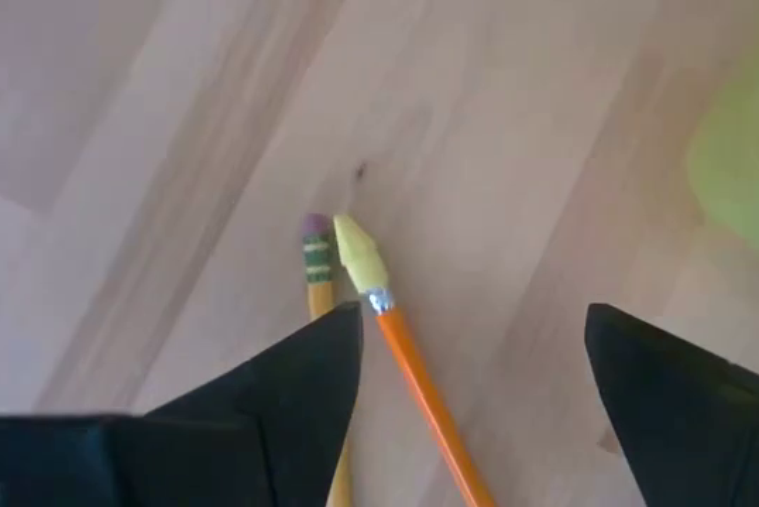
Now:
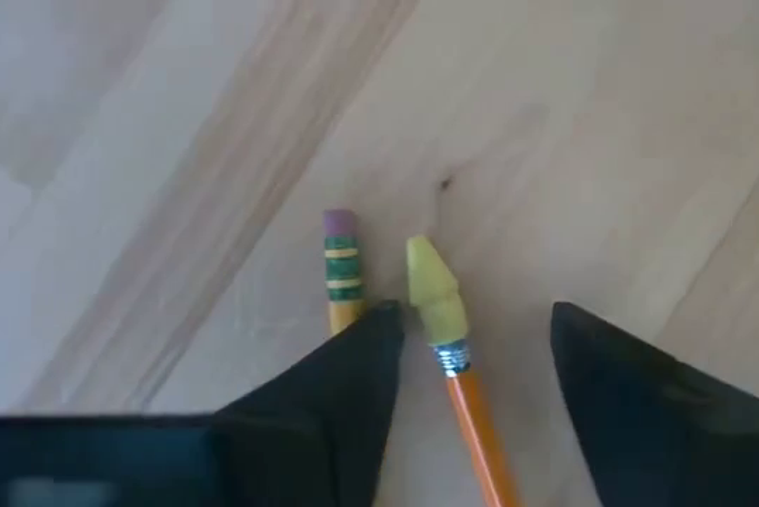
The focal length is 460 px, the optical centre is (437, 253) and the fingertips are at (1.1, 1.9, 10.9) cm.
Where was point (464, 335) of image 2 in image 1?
[385, 282]
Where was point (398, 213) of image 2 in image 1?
[328, 198]
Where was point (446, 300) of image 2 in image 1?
[366, 256]
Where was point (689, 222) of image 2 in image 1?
[540, 194]
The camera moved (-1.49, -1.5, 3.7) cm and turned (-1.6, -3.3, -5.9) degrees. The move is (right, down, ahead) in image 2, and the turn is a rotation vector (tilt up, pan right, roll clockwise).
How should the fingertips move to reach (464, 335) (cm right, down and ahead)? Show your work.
Match in image 1: (385, 282)
Lens distortion: small
With the camera's turn undone = (385, 282) rotated by (1.6, 3.3, 5.9) degrees = (410, 265)
Parallax in y = 265 - 335 = -70 px
Pixels from centre = 265 - 253 = 12 px
Depth = (focal length * move down - pixels from centre * move ahead) / parallax = (460 * (-1.5) - 12 * 3.7) / (-70) = (-690 - 44.4) / (-70) = -734.4 / (-70) = 10.5 cm
Right of the camera = (x - centre x) * depth / focal length = (464 - 437) * 10.5 / 460 = 0.6 cm
Down from the camera = (y - centre y) * depth / focal length = (335 - 253) * 10.5 / 460 = 1.9 cm
Offset = (right, down, depth) - fingertips = (0.6, 1.9, 10.5) - (1.1, 1.9, 10.9) = (-0.5, 0.0, -0.4) cm
Is that point where the fingertips would close? yes
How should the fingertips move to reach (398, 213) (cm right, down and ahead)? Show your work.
Match in image 1: (328, 198)
Lens distortion: small
With the camera's turn undone = (328, 198) rotated by (1.6, 3.3, 5.9) degrees = (362, 176)
Parallax in y = 176 - 213 = -37 px
Pixels from centre = 176 - 253 = -77 px
Depth = (focal length * move down - pixels from centre * move ahead) / parallax = (460 * (-1.5) - (-77) * 3.7) / (-37) = (-690 - (-284.9)) / (-37) = -405.1 / (-37) = 10.9 cm
Right of the camera = (x - centre x) * depth / focal length = (398 - 437) * 10.9 / 460 = -0.9 cm
Down from the camera = (y - centre y) * depth / focal length = (213 - 253) * 10.9 / 460 = -0.9 cm
Offset = (right, down, depth) - fingertips = (-0.9, -0.9, 10.9) - (1.1, 1.9, 10.9) = (-2.0, -2.8, 0.0) cm
Is that point where the fingertips would close? no
